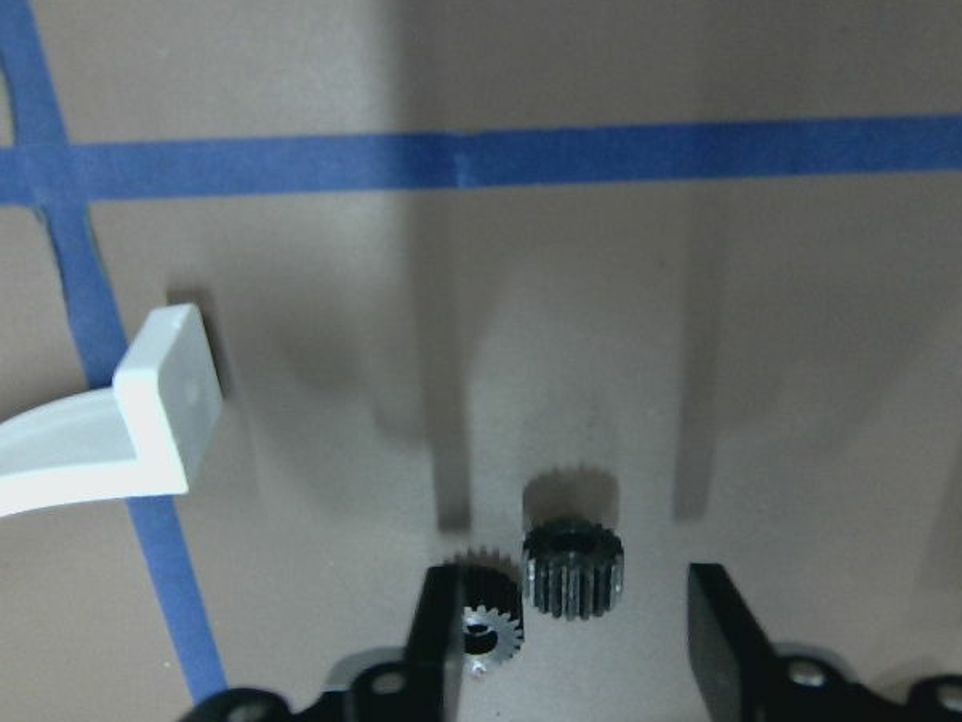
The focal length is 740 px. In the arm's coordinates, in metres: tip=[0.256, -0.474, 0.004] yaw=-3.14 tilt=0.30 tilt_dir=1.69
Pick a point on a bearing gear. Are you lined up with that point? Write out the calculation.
Bearing gear: at (573, 570)
Going straight down, the gripper lands at: (574, 606)
Offset right in the picture ≈ -0.001 m
Offset up in the picture ≈ 0.012 m
Picture right, in the arm's axes = (cos(yaw), sin(yaw)) = (cos(-3.14), sin(-3.14)) = (-1.000, -0.002)
Picture up, in the arm's axes = (-sin(yaw), cos(yaw)) = (0.002, -1.000)
Move = offset right × picture right + offset up × picture up = -0.001 × (-1.000, -0.002) + 0.012 × (0.002, -1.000) = (0.001, -0.012) m
Goal = tip + move = (0.256, -0.474) + (0.001, -0.012) = (0.257, -0.486) m
Length of the move = √(0.001² + (-0.012)²) = 0.012 m
Lined up (within 0.02 m)? 0.012 < 0.02, so yes
